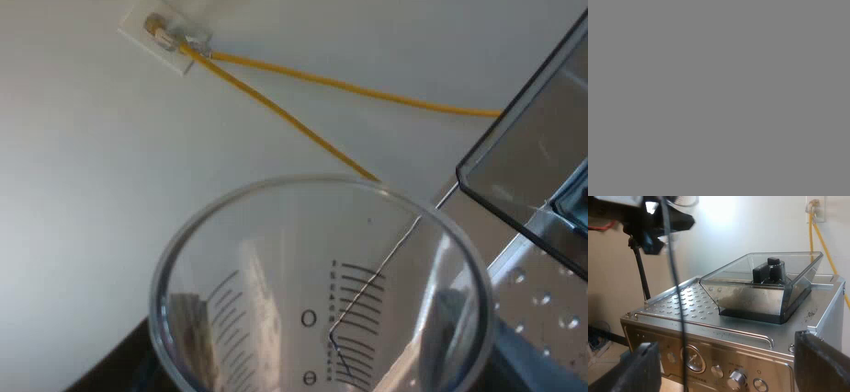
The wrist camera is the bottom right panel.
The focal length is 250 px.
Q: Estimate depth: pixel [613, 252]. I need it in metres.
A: 1.78 metres
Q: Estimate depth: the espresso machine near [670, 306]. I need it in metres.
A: 0.43 metres
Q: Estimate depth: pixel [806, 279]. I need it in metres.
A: 0.35 metres
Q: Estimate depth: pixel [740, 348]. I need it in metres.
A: 0.29 metres
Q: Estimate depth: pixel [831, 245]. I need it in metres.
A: 1.00 metres
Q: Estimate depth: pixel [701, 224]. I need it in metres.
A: 1.32 metres
